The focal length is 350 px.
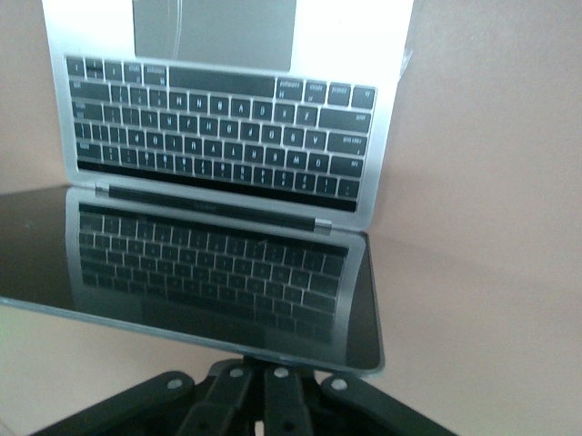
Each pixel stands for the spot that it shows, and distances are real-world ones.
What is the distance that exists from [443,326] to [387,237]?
0.106m

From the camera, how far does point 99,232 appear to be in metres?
0.251

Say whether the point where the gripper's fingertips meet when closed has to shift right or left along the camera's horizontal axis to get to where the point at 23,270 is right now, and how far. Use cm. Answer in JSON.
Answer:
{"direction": "left", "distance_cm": 13.3}

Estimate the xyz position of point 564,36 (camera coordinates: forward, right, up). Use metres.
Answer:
(0.247, 0.191, 0.129)

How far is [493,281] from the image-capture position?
312 millimetres

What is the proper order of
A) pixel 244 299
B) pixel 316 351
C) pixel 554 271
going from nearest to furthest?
pixel 316 351
pixel 244 299
pixel 554 271

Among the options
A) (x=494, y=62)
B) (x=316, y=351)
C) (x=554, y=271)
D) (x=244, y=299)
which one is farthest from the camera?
(x=554, y=271)

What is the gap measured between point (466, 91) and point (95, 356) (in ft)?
1.630

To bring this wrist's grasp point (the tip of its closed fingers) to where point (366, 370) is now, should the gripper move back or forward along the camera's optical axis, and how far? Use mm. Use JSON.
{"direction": "back", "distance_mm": 30}

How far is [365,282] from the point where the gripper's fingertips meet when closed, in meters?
0.077

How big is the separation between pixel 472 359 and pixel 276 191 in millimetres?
251

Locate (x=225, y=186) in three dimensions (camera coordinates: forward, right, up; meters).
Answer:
(0.322, -0.062, 0.030)

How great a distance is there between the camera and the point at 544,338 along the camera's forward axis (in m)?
0.321

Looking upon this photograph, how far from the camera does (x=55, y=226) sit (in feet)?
0.830

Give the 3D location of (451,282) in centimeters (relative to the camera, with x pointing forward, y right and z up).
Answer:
(32.0, 14.5, -5.8)

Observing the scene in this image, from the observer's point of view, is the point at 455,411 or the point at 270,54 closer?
the point at 270,54

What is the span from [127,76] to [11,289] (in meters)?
0.212

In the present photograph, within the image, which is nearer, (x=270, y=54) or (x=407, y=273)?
(x=270, y=54)

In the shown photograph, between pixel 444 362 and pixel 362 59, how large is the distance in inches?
11.57

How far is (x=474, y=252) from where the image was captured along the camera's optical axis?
0.307m

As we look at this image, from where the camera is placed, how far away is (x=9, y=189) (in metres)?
0.380

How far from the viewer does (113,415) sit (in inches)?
3.75

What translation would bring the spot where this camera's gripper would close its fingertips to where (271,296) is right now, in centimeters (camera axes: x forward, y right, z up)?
(2.2, -0.1, 1.9)

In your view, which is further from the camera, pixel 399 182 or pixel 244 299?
pixel 399 182

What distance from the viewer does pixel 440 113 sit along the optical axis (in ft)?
0.909

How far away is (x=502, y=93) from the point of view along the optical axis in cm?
26.5

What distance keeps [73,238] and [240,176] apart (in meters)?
0.139
